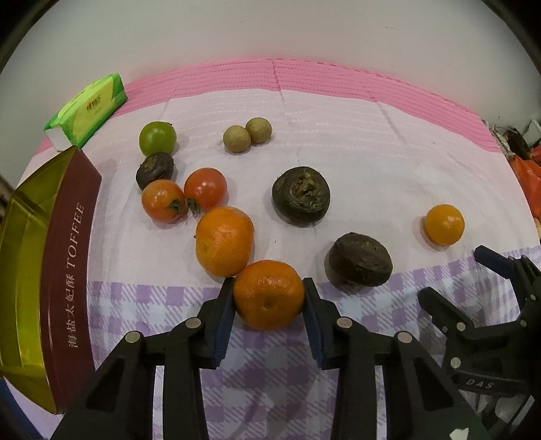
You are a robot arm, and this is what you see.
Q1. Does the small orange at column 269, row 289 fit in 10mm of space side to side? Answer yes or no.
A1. No

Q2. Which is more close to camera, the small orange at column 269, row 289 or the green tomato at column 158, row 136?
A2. small orange

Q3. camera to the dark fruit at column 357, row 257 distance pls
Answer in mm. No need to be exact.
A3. 110

